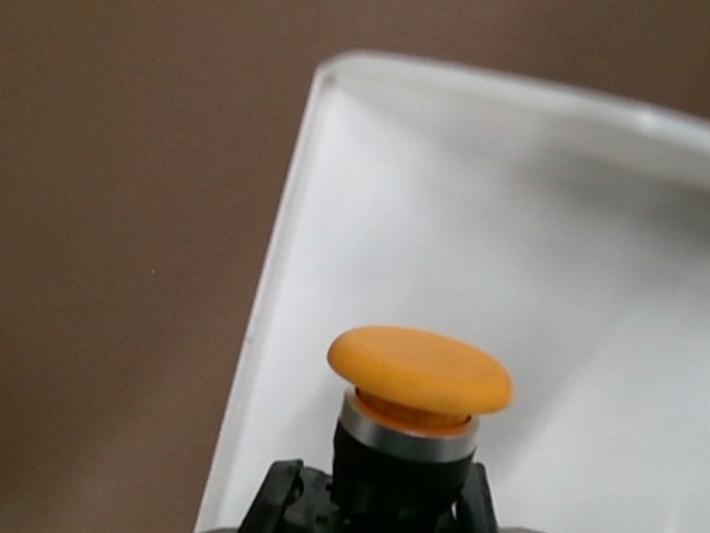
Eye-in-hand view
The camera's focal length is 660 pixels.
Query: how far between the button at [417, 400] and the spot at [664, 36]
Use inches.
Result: 14.0 inches
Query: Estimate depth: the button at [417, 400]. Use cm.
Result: 13.0 centimetres
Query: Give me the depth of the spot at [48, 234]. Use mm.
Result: 415 millimetres
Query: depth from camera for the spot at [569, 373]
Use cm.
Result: 22.1 centimetres
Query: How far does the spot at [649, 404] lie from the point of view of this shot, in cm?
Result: 22.2 centimetres
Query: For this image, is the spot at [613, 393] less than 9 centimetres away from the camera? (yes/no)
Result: No
